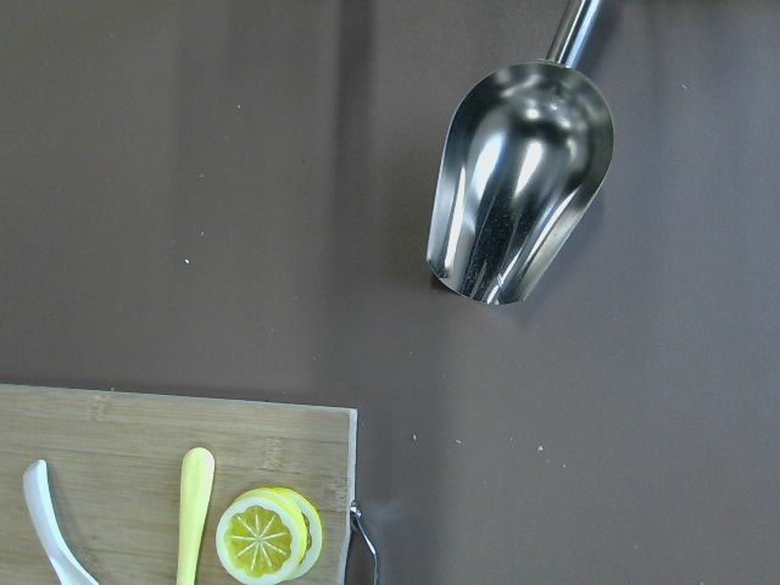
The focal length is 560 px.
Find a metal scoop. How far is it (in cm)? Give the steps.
Pixel: (527, 157)
Endpoints: (462, 102), (596, 192)
Apparent size = sqrt((596 - 462)**2 + (192 - 102)**2) = 161 px
Physical size ~ 9.6 cm
Depth = focal length * physical size / apparent size = 560 * 9.6 / 161 = 33.4 cm
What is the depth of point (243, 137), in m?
0.410
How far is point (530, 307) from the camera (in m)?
0.368
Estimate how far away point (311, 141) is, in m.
0.401
